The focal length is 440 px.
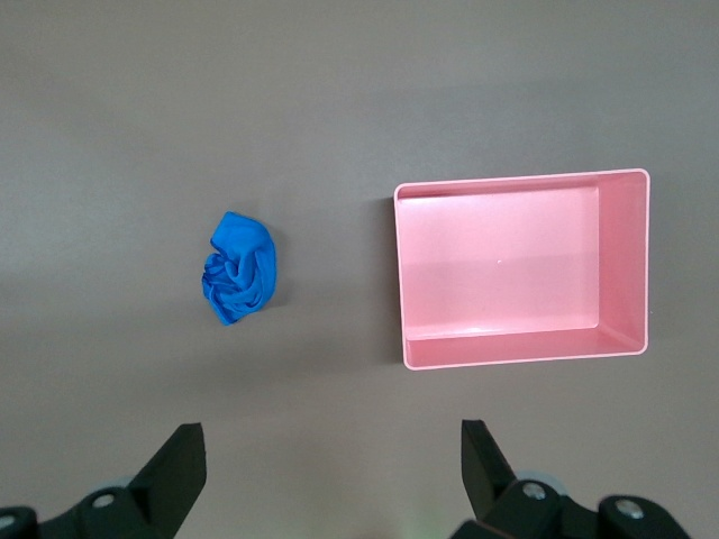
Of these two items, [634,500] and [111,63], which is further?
[111,63]

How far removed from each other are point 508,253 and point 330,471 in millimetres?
438

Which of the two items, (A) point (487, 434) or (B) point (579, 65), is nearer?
(A) point (487, 434)

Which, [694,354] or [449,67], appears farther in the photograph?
[694,354]

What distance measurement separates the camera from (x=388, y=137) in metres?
0.619

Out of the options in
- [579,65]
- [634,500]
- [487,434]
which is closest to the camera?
[634,500]

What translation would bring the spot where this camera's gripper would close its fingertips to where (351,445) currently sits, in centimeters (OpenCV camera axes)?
(-0.7, 21.5, 52.0)

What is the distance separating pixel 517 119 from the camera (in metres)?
0.615

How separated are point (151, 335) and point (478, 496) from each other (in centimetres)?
64.4

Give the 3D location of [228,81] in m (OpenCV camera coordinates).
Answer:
(-0.189, -0.268, 0.610)

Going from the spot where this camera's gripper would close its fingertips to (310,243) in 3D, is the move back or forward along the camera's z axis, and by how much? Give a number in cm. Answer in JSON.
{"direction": "forward", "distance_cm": 47.9}

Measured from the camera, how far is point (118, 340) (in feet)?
2.176

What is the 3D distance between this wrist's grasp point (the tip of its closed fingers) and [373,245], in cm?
48.8

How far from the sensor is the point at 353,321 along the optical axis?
0.657 meters

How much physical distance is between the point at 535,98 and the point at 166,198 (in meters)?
0.549

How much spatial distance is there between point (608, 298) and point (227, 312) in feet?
1.811

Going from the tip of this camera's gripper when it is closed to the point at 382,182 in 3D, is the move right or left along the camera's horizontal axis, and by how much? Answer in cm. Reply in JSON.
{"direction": "right", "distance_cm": 4.0}

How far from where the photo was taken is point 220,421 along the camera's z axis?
680mm

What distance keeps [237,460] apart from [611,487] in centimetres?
60.1

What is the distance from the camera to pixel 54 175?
0.629 metres

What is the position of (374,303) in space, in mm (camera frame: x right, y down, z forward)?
(18, 49, 653)

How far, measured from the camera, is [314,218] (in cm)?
63.8

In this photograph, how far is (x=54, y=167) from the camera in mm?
628

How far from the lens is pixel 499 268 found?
643mm

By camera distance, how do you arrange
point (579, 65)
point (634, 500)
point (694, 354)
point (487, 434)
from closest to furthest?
point (634, 500), point (487, 434), point (579, 65), point (694, 354)

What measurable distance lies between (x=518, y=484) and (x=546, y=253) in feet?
1.916

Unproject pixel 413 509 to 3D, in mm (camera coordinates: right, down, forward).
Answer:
(84, 385, 699)
